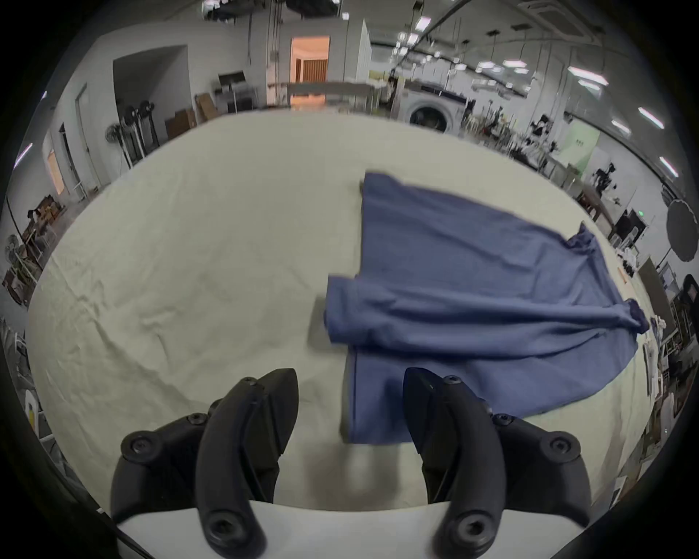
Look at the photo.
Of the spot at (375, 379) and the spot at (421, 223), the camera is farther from the spot at (421, 223).
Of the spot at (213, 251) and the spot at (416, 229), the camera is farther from the spot at (416, 229).
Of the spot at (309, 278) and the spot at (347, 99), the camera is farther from the spot at (347, 99).
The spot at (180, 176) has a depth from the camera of 0.258 m.
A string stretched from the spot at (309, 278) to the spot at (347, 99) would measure 7.006 m.
